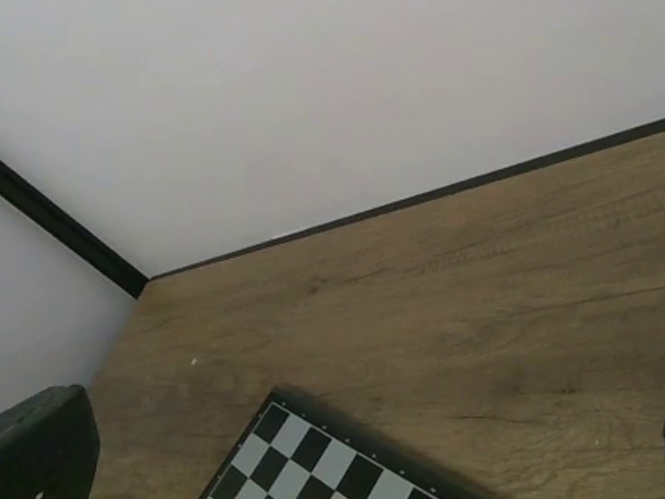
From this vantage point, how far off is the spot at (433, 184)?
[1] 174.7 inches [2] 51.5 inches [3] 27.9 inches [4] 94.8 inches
3
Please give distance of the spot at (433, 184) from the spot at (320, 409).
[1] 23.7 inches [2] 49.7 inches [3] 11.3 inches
3
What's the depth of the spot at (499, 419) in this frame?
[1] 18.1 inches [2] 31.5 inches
1
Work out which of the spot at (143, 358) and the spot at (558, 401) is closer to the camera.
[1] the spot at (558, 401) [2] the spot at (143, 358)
1
